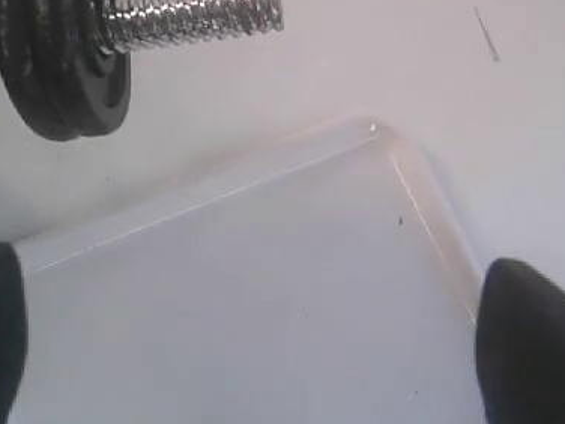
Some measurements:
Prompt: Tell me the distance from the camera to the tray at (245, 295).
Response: Approximately 42.2 cm

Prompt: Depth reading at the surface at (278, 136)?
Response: Approximately 44.8 cm

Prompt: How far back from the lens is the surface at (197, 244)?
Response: Approximately 42.4 cm

